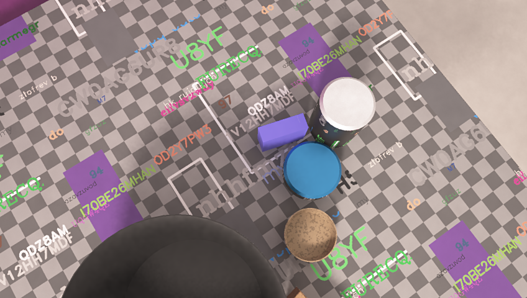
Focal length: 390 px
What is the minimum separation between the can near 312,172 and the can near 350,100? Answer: around 0.2 inches
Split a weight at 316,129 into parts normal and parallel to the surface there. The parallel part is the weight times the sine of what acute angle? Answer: around 90°
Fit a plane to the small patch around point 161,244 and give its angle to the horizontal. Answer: around 64°
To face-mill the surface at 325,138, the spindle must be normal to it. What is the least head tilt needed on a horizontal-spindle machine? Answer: around 0°
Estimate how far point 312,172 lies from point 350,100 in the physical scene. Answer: around 4.7 inches
